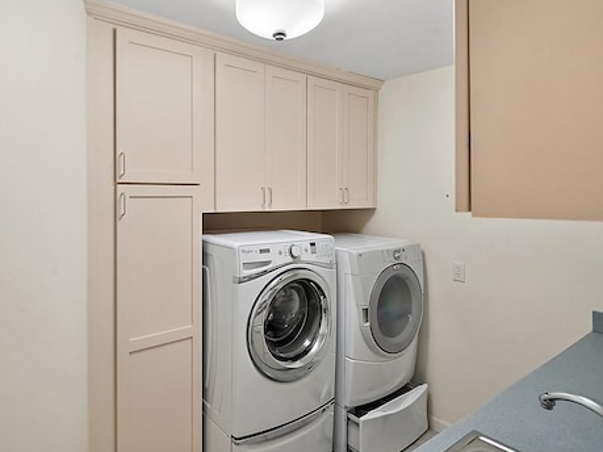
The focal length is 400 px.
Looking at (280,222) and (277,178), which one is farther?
(280,222)

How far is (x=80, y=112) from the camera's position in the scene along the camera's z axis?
1.49m

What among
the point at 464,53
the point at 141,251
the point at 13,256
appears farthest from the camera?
the point at 141,251

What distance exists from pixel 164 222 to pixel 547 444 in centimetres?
160

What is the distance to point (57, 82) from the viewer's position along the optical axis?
1.37 meters

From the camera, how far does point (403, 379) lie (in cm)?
268

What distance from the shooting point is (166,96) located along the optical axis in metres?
1.88

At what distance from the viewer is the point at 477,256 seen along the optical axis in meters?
2.60

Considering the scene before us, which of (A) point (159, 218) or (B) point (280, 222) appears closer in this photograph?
(A) point (159, 218)

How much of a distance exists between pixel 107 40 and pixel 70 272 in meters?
1.03

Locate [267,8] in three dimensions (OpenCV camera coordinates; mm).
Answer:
(-128, -796, 1440)

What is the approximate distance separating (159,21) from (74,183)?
0.89 metres

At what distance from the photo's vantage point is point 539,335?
239cm

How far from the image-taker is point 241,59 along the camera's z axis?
217cm

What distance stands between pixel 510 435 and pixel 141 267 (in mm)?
1503

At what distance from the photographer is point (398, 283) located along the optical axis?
2663mm

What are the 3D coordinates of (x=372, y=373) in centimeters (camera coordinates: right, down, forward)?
(41, 87, 246)

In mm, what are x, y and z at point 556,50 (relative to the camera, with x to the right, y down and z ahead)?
(318, -222, 533)

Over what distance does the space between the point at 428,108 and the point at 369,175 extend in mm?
595

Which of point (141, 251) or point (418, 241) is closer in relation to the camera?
point (141, 251)

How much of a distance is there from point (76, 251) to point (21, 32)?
2.59ft

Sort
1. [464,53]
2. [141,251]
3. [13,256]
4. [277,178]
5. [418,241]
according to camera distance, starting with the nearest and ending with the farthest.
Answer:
1. [464,53]
2. [13,256]
3. [141,251]
4. [277,178]
5. [418,241]

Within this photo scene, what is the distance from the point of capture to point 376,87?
2.96m
